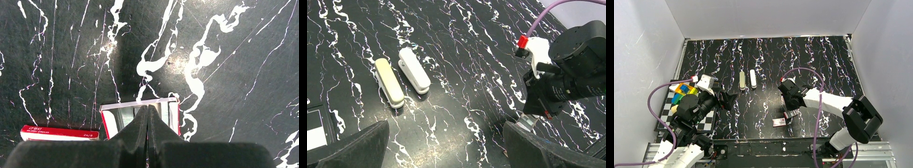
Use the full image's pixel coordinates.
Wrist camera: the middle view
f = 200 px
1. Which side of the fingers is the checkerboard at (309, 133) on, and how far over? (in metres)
0.241 metres to the left
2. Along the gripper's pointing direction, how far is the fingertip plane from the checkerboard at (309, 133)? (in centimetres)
about 9.3 centimetres
